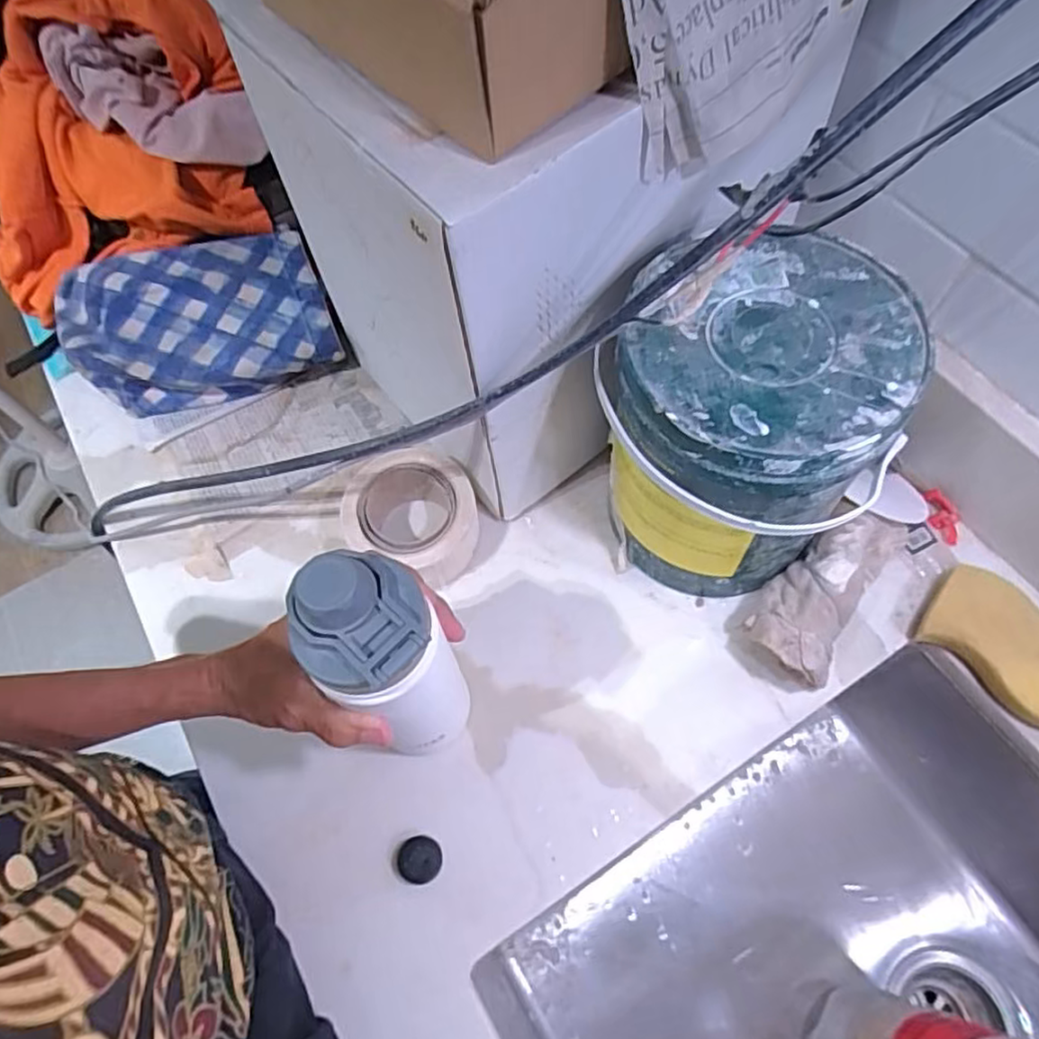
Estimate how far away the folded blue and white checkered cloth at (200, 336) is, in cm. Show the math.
Edges: (60, 350), (326, 294)
True size ≈ 25.3 cm
Apparent size = √((326 − 60)² + (350 − 294)²) = 272 px
Focal length ≈ 680 px
Distance = focal length × true size / apparent size = 680 × 25.3 / 272 = 63.2 cm
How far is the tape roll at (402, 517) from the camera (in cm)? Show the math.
Edges: (340, 516), (479, 516)
True size ≈ 11.4 cm
Apparent size = 479 − 340 = 139 px
Distance = focal length × true size / apparent size = 680 × 11.4 / 139 = 55.8 cm
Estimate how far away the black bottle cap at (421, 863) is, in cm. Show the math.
Edges: (418, 834), (419, 886)
True size ≈ 3.5 cm
Apparent size = √((419 − 418)² + (886 − 834)²) = 52 px
Distance = focal length × true size / apparent size = 680 × 3.5 / 52 = 45.8 cm
